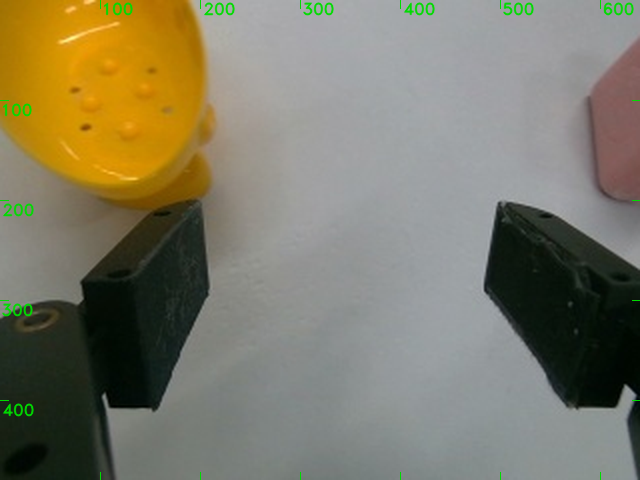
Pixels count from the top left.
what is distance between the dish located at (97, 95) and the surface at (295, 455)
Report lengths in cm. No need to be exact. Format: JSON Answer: {"answer_cm": 16}
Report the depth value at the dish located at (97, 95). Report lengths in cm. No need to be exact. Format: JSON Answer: {"answer_cm": 18}
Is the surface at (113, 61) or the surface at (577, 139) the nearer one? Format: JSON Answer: {"answer": "surface at (113, 61)"}
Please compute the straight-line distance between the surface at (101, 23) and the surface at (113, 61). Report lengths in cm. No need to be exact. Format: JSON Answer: {"answer_cm": 2}
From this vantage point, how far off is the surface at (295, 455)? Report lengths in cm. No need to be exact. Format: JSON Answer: {"answer_cm": 15}
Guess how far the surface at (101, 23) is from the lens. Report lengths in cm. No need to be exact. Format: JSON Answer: {"answer_cm": 18}
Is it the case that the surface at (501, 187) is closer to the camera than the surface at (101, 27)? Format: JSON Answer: {"answer": false}
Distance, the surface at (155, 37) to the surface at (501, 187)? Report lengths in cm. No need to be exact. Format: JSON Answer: {"answer_cm": 17}
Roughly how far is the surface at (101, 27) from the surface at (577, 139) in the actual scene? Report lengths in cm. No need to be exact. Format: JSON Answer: {"answer_cm": 24}
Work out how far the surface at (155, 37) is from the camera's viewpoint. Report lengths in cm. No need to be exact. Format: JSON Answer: {"answer_cm": 18}
